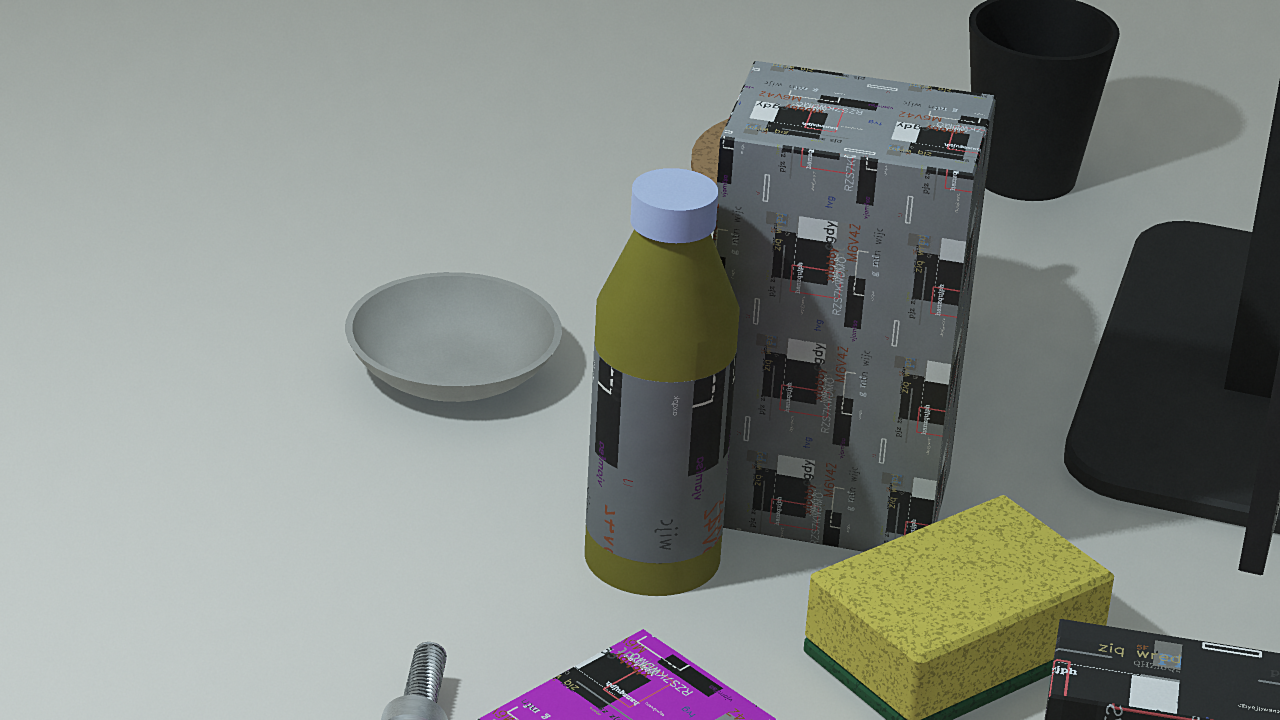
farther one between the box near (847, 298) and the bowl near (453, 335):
the bowl
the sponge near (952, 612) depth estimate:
1059mm
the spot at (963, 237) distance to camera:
1068mm
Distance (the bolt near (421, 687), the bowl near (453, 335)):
249mm
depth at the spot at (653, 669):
1028mm
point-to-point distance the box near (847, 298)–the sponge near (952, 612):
120mm
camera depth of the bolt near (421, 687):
1040mm
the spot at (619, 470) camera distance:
1094mm
